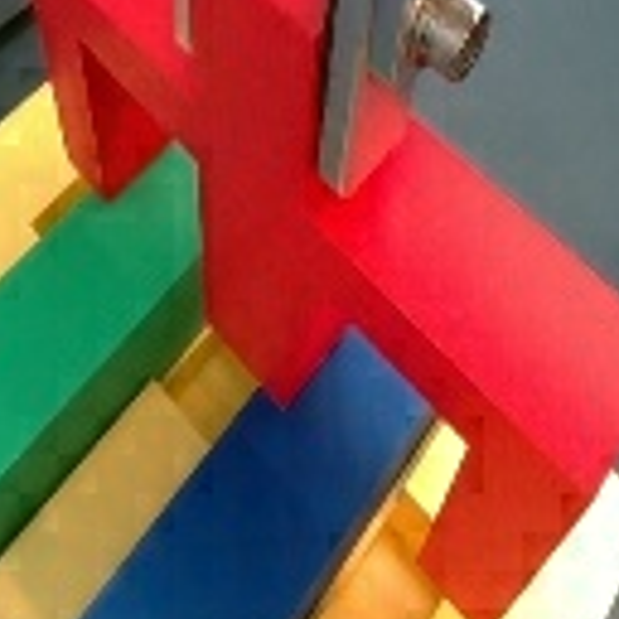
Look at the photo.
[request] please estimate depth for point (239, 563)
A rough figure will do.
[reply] 19 cm
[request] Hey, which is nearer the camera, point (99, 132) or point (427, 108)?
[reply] point (99, 132)
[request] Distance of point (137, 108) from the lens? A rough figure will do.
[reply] 22 cm
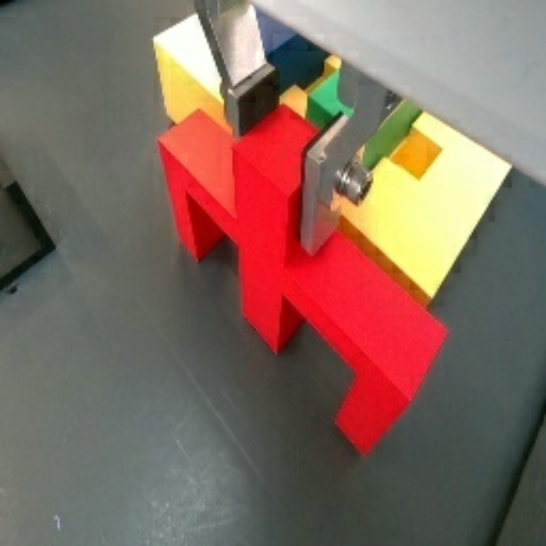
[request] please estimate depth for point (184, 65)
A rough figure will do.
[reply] 23 cm
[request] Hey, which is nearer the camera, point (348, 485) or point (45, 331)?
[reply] point (348, 485)
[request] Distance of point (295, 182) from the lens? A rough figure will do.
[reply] 13 cm
